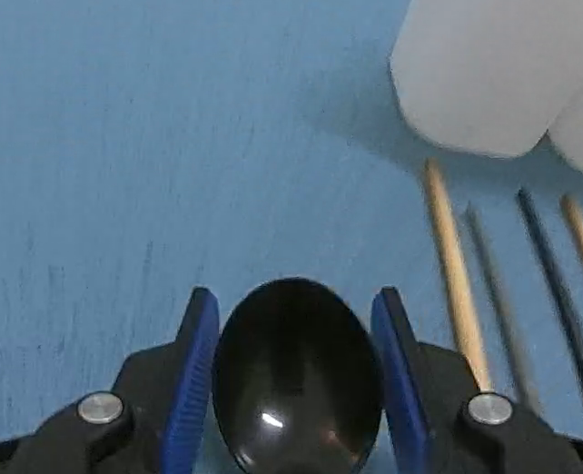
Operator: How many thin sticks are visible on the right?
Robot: There are four thin sticks visible.
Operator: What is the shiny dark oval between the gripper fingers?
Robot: It looks like the bowl of a black spoon.
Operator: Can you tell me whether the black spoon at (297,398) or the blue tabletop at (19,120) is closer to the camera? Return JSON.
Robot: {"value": "black spoon"}
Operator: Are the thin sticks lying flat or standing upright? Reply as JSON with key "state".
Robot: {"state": "lying flat"}
